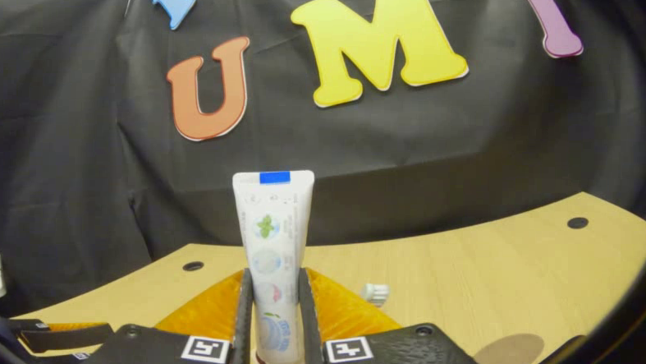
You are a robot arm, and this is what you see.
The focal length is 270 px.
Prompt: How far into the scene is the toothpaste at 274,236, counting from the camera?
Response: Roughly 12.1 centimetres from the viewpoint.

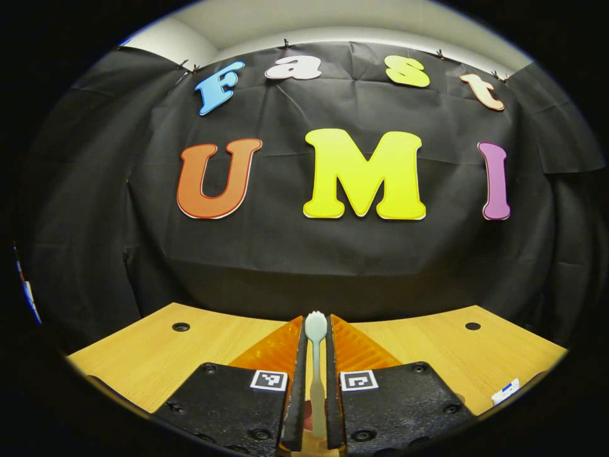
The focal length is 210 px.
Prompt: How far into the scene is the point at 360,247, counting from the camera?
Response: Roughly 47.7 centimetres from the viewpoint.

